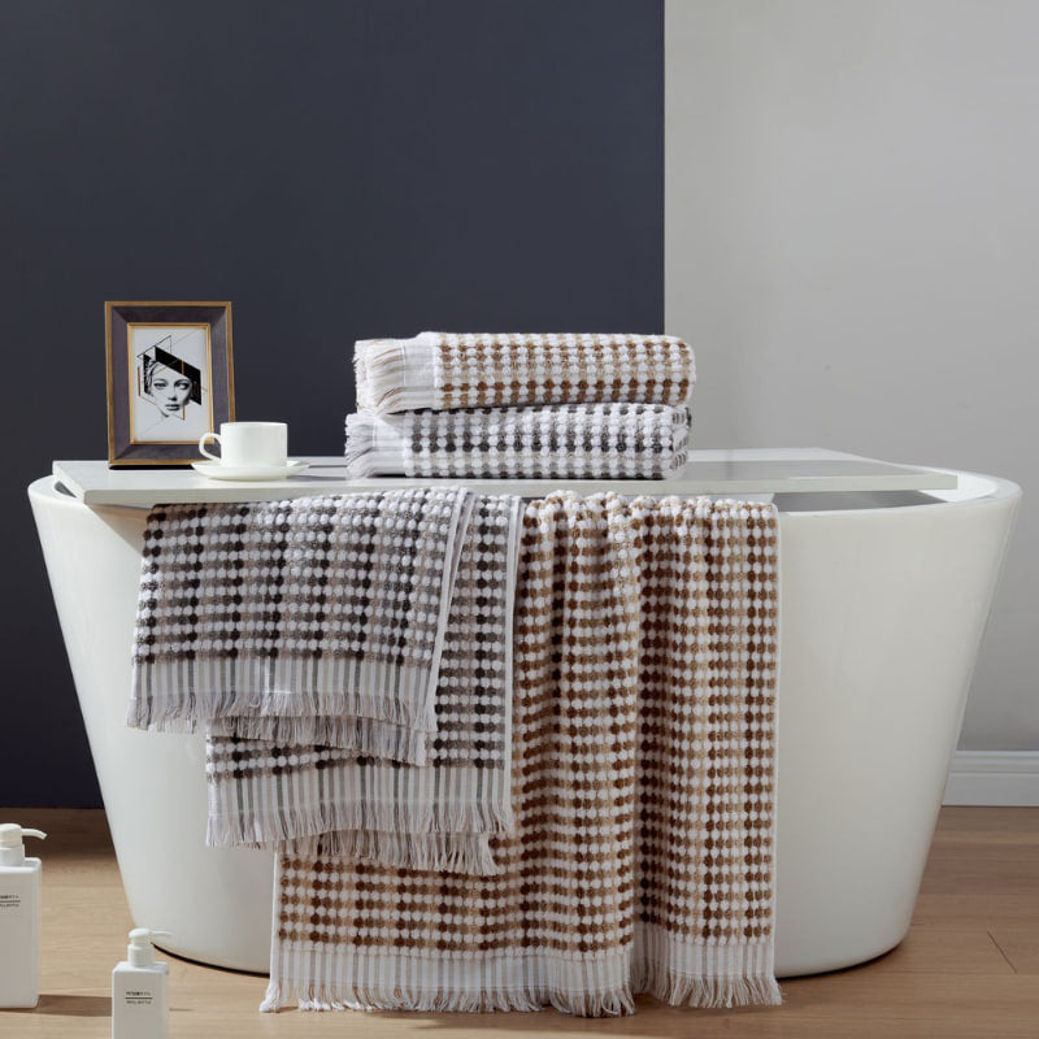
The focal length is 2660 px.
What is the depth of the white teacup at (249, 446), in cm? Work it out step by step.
Edge pixels: (199, 444), (288, 444)
Real size ≈ 10.0 cm
Apparent size = 288 − 199 = 89 px
Depth = focal length × real size / apparent size = 2660 × 10.0 / 89 = 298.9 cm
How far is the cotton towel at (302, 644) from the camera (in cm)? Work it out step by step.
Edge pixels: (135, 627), (446, 627)
Real size ≈ 33.4 cm
Apparent size = 446 − 135 = 311 px
Depth = focal length × real size / apparent size = 2660 × 33.4 / 311 = 285.7 cm
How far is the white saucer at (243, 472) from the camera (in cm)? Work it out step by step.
Edge pixels: (192, 469), (308, 467)
Real size ≈ 13.1 cm
Apparent size = √((308 − 192)² + (469 − 467)²) = 116 px
Depth = focal length × real size / apparent size = 2660 × 13.1 / 116 = 300.4 cm
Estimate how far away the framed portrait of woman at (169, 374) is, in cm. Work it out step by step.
Edge pixels: (169, 302), (169, 467)
Real size ≈ 19.8 cm
Apparent size = 467 − 302 = 165 px
Depth = focal length × real size / apparent size = 2660 × 19.8 / 165 = 319.2 cm
